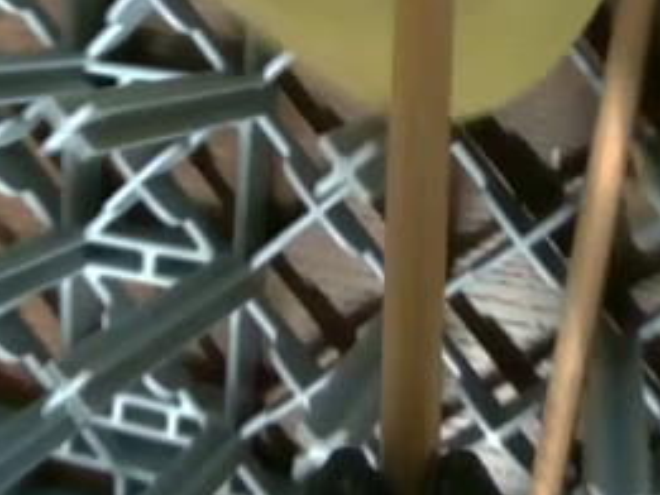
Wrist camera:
Query: Which is the more faraway one, point x=34, y=13 or the wooden chopstick at x=423, y=132?
Result: point x=34, y=13
Query: Which is the more faraway one, point x=560, y=18 or point x=51, y=314?
Result: point x=51, y=314
Query: Which is the more faraway one, point x=580, y=377 or point x=289, y=311?
Result: point x=289, y=311
Query: How far are point x=67, y=306 and point x=51, y=314 from each other in cm? Digits only.
Result: 1.6
Query: What's the z-distance of point x=335, y=291 from the camera in cm? Digits only.
Result: 24.1
Query: How far is point x=67, y=306 from me, looking through this camera in cm? Digits only.
Result: 25.8
Query: The wooden chopstick at x=423, y=132 from point x=580, y=377, distance in cm? Digits only.
Result: 12.2
Query: Distance from point x=34, y=13 to point x=560, y=18 in cm? Digits only.
Result: 16.3
